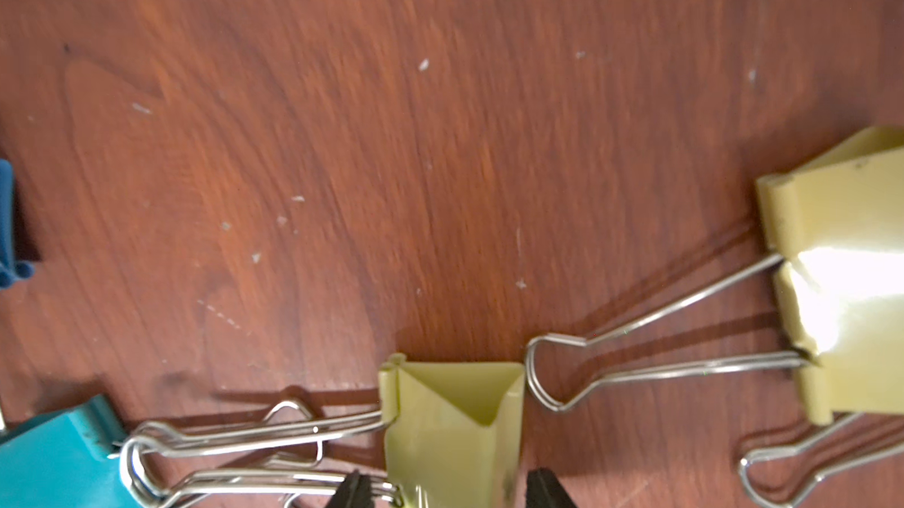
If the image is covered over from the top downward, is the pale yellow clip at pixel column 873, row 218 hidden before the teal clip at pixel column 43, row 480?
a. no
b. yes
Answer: b
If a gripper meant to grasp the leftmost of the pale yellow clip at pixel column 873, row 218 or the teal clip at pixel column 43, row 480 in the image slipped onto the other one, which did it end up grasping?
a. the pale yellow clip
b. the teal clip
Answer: a
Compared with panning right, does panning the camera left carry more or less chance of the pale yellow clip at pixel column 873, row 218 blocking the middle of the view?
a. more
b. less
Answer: b
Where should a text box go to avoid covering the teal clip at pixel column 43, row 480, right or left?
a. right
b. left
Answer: a
